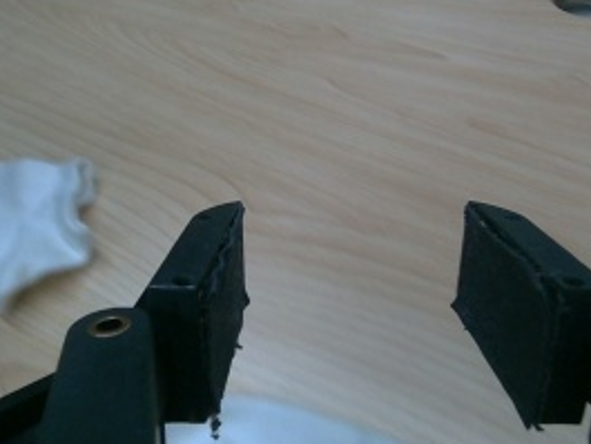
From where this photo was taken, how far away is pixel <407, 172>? about 24 centimetres
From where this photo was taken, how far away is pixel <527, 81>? about 27 centimetres
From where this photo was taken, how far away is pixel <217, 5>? about 39 centimetres
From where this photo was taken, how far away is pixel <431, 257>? about 21 centimetres
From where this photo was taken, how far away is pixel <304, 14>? about 36 centimetres
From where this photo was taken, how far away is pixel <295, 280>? about 21 centimetres
